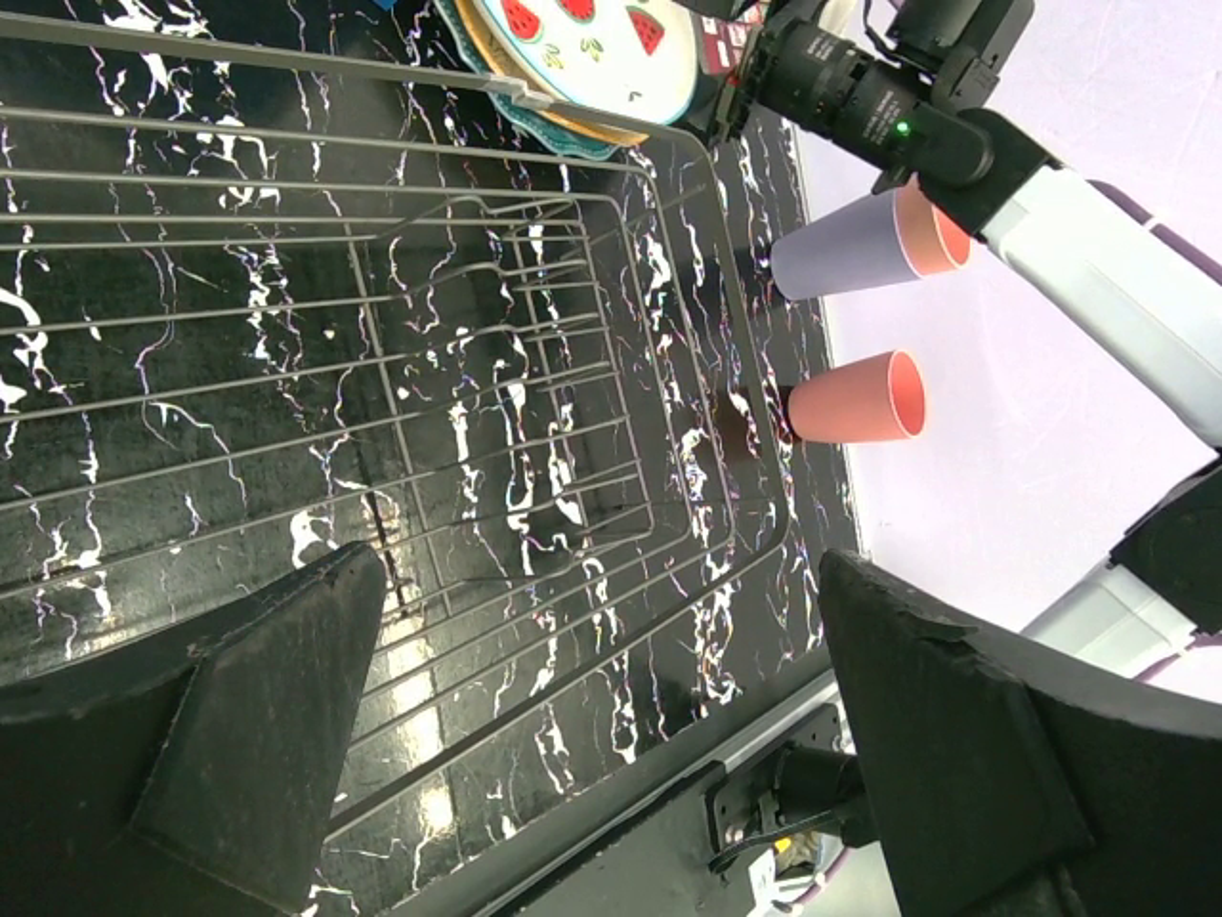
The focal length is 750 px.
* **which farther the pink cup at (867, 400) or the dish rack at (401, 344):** the pink cup
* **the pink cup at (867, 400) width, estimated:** 2.7 inches
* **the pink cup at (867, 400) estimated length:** 4.8 inches
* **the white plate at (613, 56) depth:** 19.4 inches
